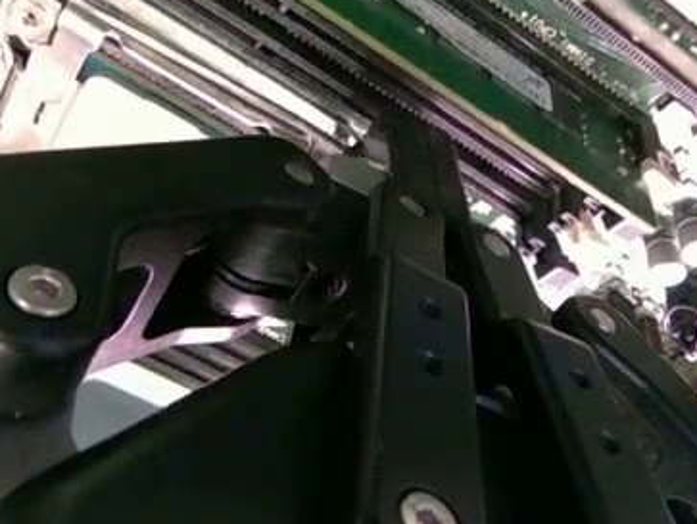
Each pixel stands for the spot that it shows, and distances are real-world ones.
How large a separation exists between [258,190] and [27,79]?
3.49 inches

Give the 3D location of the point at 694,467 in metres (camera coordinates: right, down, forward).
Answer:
(0.045, 0.026, 0.100)

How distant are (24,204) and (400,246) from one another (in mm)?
50

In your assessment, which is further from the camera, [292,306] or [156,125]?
[156,125]

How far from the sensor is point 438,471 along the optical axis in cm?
7.2

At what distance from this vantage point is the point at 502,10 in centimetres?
14.1

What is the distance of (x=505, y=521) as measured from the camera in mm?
80

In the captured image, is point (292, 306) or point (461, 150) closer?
point (292, 306)

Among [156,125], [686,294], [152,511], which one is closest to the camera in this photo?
[152,511]

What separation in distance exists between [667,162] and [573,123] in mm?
31

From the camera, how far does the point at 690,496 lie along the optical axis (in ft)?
0.324

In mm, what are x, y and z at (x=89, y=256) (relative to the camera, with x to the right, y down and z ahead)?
(-28, -1, 81)

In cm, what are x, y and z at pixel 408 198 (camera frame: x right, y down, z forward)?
(0.9, -1.0, 12.1)

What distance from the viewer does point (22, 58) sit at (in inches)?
6.47

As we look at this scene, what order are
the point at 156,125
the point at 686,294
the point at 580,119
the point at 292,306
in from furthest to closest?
the point at 686,294 > the point at 156,125 > the point at 580,119 > the point at 292,306

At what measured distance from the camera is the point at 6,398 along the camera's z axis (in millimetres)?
74

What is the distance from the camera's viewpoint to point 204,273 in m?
0.111

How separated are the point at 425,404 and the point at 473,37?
7.6cm

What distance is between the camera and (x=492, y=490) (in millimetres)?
83

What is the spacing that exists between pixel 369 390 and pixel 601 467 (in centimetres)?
2.6

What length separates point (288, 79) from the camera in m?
0.158

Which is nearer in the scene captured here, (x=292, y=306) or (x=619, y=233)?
(x=292, y=306)

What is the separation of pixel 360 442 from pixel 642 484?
32mm
